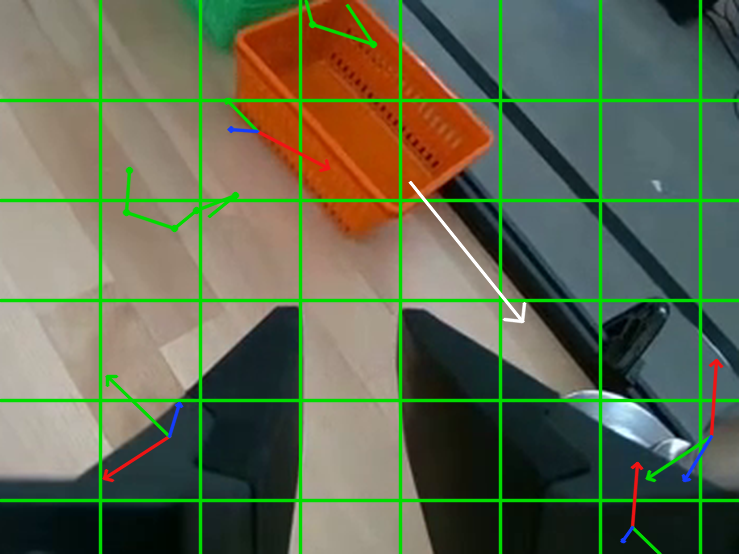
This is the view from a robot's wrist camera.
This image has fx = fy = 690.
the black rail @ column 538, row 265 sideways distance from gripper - Right: 0.166 meters
